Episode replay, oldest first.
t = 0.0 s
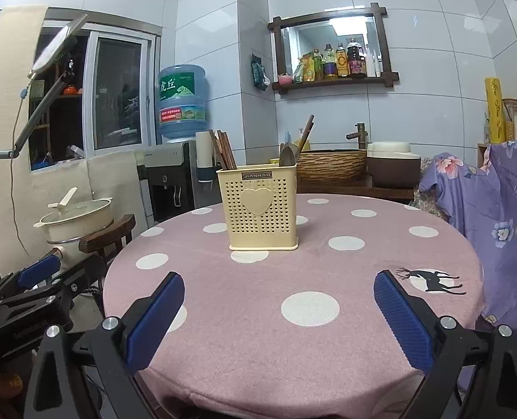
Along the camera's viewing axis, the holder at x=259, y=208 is 42.4 centimeters out.
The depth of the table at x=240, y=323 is 25.6 centimeters.
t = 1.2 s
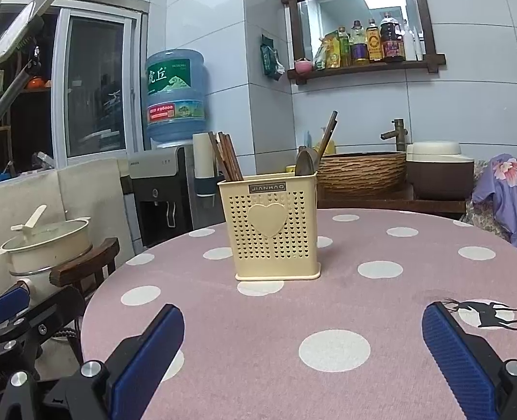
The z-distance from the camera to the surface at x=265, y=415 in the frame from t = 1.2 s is 19.6 centimeters.
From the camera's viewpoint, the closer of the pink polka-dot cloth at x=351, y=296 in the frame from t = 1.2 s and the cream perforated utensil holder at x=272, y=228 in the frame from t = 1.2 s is the pink polka-dot cloth.
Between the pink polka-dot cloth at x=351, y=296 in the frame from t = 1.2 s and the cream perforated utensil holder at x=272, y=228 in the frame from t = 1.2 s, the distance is 14.8 centimeters.
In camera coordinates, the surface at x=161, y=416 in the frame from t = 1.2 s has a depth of 20.1 centimeters.
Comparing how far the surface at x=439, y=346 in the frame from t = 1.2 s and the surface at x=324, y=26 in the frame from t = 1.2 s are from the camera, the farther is the surface at x=324, y=26 in the frame from t = 1.2 s.
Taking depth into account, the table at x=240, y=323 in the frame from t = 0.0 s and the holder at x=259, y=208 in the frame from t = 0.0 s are 21.8 centimeters apart.
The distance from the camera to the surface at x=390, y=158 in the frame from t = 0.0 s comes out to 78.3 centimeters.
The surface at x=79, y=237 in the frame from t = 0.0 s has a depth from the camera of 56.4 centimeters.
